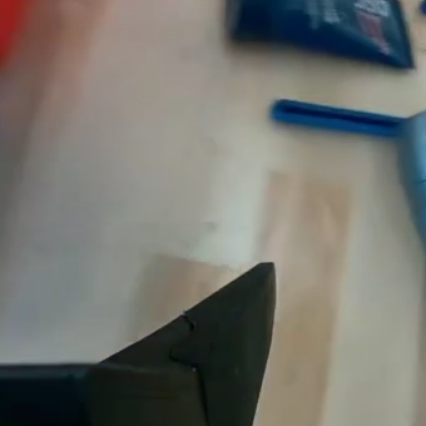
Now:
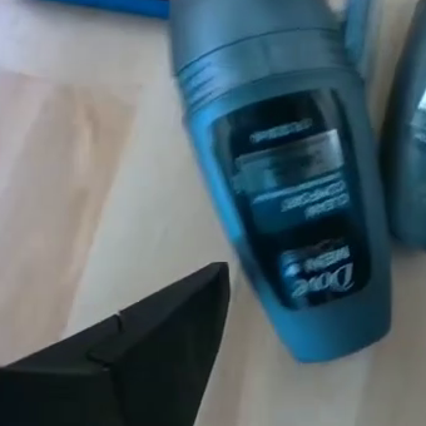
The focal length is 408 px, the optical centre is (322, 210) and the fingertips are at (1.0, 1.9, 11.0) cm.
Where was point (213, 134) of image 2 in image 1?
out of view
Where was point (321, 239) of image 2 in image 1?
out of view
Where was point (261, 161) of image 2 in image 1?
out of view
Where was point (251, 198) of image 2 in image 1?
out of view
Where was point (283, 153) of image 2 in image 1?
out of view
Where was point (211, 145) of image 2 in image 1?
out of view
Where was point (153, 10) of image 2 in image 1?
[364, 130]
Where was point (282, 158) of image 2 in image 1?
out of view
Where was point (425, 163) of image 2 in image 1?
out of view
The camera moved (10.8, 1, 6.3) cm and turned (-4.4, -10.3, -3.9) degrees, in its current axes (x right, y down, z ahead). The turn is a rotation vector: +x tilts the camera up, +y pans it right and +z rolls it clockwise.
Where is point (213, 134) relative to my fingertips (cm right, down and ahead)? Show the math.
Match in image 1: out of view, so can't triangulate
Depth by eye ≈ 9.0 cm
Right of the camera = (x − centre x) × depth ÷ focal length = (213 − 322) × 9.0 ÷ 408 = -2.4 cm
Down from the camera = (y − centre y) × depth ÷ focal length = (134 − 210) × 9.0 ÷ 408 = -1.7 cm
From the fingertips = (right, down, depth) − fingertips = (-2.4, -1.7, 9.0) − (1.0, 1.9, 11.0) = (-3.4, -3.6, -2.0) cm
Between the fingers? no
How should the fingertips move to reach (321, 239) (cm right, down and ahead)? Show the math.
Match in image 1: out of view, so can't triangulate
Depth by eye ≈ 9.5 cm
Right of the camera = (x − centre x) × depth ÷ focal length = (321 − 322) × 9.5 ÷ 408 = 0.0 cm
Down from the camera = (y − centre y) × depth ÷ focal length = (239 − 210) × 9.5 ÷ 408 = 0.7 cm
From the fingertips = (right, down, depth) − fingertips = (0.0, 0.7, 9.5) − (1.0, 1.9, 11.0) = (-1.0, -1.2, -1.5) cm
Between the fingers? maybe
